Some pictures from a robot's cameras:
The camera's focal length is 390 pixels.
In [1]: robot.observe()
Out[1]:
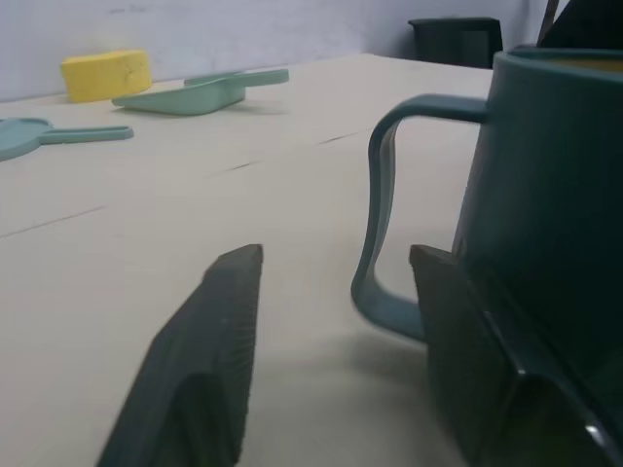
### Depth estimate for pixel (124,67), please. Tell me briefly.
The picture puts pixel (124,67) at a depth of 50.8 centimeters.

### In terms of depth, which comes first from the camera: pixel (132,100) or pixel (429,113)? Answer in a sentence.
Between pixel (132,100) and pixel (429,113), the one more in the foreground is pixel (429,113).

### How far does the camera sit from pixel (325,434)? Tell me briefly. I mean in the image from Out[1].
Measured from the camera, pixel (325,434) is 9.7 centimeters away.

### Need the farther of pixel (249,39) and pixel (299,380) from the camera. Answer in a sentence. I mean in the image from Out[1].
Between pixel (249,39) and pixel (299,380), the more distant from the lens is pixel (249,39).

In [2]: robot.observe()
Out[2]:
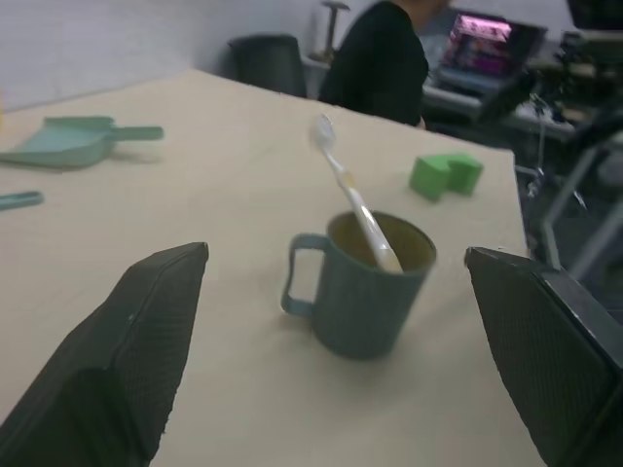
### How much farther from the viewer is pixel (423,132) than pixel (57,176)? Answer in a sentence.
The front-to-back separation from pixel (57,176) back to pixel (423,132) is 34.7 centimeters.

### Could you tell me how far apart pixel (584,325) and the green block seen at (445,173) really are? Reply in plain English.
Straight-line distance, pixel (584,325) to the green block seen at (445,173): 49.1 centimeters.

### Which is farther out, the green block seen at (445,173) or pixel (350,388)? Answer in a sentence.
Between the green block seen at (445,173) and pixel (350,388), the more distant from the lens is the green block seen at (445,173).

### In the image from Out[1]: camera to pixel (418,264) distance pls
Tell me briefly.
Pixel (418,264) appears at a camera distance of 10.6 centimeters.

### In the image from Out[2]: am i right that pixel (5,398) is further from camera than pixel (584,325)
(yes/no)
yes

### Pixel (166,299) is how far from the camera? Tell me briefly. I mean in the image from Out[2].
The scene depth at pixel (166,299) is 7.4 centimeters.

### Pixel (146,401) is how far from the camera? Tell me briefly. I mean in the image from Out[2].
The distance between the lens and pixel (146,401) is 6.6 centimeters.

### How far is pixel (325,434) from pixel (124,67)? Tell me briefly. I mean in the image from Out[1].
Going straight from pixel (325,434) to pixel (124,67) covers 55.6 centimeters.

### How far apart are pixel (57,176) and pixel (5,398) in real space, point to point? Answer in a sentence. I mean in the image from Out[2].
The vector from pixel (57,176) to pixel (5,398) has a length of 30.8 centimeters.

